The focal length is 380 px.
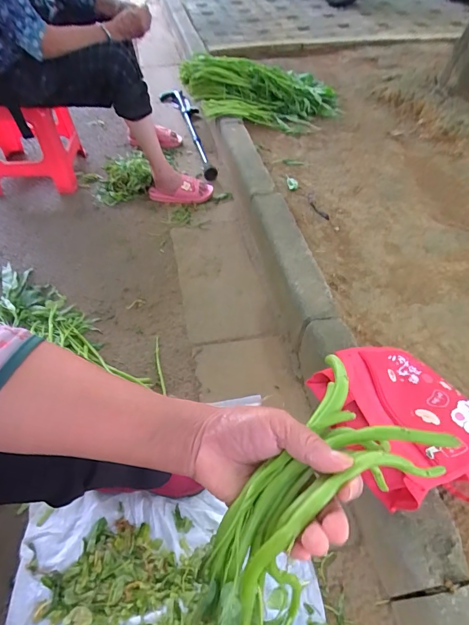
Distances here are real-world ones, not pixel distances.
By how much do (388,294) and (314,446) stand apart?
2.554 ft

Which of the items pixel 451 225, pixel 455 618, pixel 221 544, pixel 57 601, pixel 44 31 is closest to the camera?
pixel 221 544

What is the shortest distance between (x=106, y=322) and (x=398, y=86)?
1.653 meters

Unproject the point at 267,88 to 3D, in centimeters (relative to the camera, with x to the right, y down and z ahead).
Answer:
(12.4, -85.8, 153.2)

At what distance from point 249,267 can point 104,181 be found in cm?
63.1

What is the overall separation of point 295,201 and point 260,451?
3.384 ft

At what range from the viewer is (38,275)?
40.95 inches

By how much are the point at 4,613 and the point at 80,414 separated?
0.550 meters

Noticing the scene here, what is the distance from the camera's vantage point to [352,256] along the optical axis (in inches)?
40.52

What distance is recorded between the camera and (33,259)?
1078 mm

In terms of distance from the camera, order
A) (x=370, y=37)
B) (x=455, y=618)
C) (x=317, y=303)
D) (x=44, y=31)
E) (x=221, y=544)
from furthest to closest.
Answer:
(x=370, y=37), (x=44, y=31), (x=317, y=303), (x=455, y=618), (x=221, y=544)

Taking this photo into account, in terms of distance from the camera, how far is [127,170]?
134.9 centimetres

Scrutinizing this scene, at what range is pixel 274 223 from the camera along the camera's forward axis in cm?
104.6

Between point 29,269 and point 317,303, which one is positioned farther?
point 29,269

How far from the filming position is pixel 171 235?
1.213 meters

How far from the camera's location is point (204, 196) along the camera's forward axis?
1.299m

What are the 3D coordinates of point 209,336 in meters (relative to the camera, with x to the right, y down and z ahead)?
(-0.066, 0.064, 0.963)

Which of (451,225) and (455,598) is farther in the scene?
(451,225)

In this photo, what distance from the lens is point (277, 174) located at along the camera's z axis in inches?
50.58

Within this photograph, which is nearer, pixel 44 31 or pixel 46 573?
pixel 46 573

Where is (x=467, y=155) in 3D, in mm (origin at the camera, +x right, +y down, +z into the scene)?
(795, -532, 1381)

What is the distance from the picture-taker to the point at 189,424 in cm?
28.5

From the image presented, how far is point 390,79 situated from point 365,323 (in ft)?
4.869
